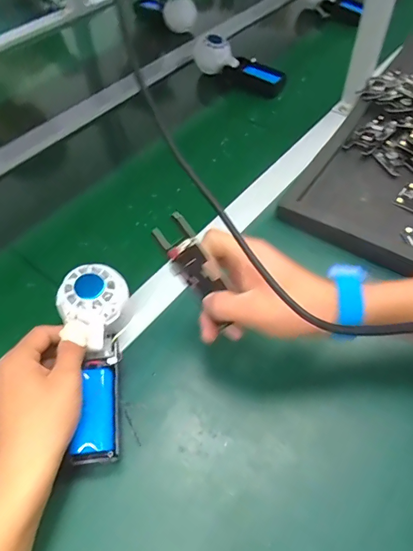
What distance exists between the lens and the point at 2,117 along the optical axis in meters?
1.130

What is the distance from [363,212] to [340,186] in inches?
1.90

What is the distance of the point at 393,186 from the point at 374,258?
0.402 ft

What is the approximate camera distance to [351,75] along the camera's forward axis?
0.588m

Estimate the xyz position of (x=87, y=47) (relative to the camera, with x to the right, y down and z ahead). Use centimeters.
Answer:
(-29.0, -55.3, 97.3)

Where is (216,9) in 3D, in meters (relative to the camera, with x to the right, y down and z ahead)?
(0.027, -0.745, 1.123)

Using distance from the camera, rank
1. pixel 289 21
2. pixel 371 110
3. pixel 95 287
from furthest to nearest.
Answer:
1. pixel 289 21
2. pixel 371 110
3. pixel 95 287

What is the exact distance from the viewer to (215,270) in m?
0.324

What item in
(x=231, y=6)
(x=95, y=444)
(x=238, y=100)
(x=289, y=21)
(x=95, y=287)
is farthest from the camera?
(x=231, y=6)

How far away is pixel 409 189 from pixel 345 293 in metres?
0.262

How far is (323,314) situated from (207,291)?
9.4cm

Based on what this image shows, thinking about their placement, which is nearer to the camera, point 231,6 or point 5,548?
point 5,548

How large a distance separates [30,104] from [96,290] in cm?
97.3

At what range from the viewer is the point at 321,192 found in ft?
1.642

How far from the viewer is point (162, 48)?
34.41 inches

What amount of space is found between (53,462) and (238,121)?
0.526m

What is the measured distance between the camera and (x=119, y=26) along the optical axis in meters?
0.940

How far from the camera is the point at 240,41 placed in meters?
1.016

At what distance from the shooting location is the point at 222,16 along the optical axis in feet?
3.692

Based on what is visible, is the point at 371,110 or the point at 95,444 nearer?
the point at 95,444

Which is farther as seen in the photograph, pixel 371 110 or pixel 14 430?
pixel 371 110

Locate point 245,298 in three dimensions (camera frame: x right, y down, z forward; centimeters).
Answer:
(3.0, 1.8, 31.0)

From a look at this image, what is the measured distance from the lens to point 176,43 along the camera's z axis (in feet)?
2.786
